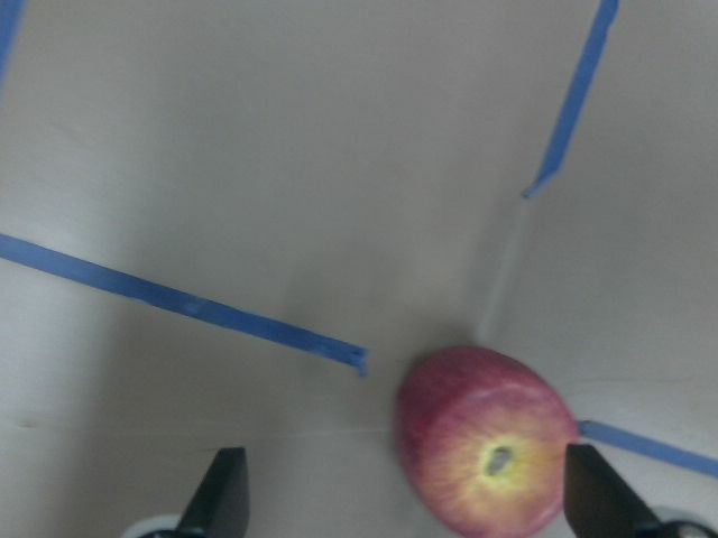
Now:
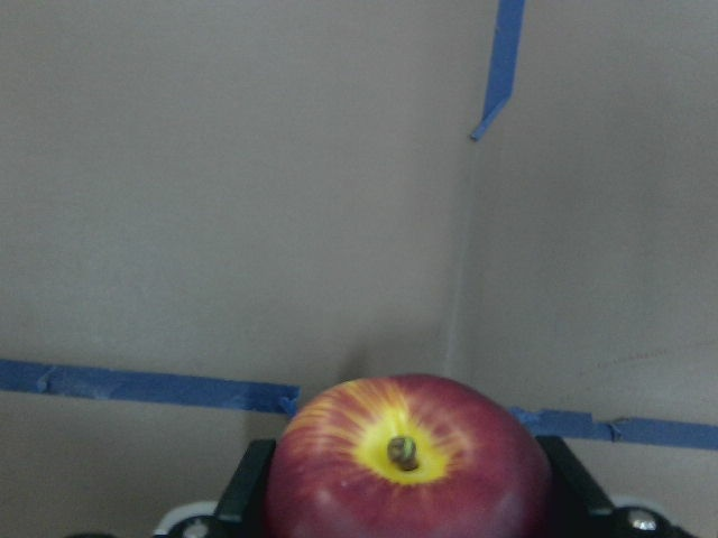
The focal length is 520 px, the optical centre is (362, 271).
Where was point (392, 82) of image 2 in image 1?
[475, 142]
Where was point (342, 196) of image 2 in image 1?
[422, 219]
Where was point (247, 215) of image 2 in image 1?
[352, 220]
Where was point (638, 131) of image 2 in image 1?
[649, 213]
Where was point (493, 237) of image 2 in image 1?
[524, 270]
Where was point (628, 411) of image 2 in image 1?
[595, 417]
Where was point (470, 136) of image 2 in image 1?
[523, 194]
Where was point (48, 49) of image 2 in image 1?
[237, 73]
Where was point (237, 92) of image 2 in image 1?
[363, 129]
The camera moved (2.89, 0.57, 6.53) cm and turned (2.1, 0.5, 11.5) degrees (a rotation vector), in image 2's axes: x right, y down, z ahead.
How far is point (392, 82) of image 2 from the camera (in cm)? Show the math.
In image 1: (475, 142)
Lens distortion: small
Corrected for the turn = (475, 142) rotated by (-2.1, -0.5, -11.5) degrees = (444, 143)
Disparity in y = 143 - 82 = 61 px
Pixels from centre = 143 - 271 = -128 px
Depth = (focal length · move down - pixels from centre · move ahead) / disparity = (520 · 0.57 - (-128) · 6.53) / 61 = (296.4 - (-835.84)) / 61 = 1132.24 / 61 = 18.6 cm
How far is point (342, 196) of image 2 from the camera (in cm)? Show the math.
In image 1: (422, 219)
Lens distortion: small
Corrected for the turn = (422, 219) rotated by (-2.1, -0.5, -11.5) degrees = (408, 228)
Disparity in x = 408 - 342 = 66 px
Pixels from centre = 408 - 362 = 46 px
Depth = (focal length · move right - pixels from centre · move ahead) / disparity = (520 · 2.89 - 46 · 6.53) / 66 = (1502.8 - 300.38) / 66 = 1202.42 / 66 = 18.2 cm
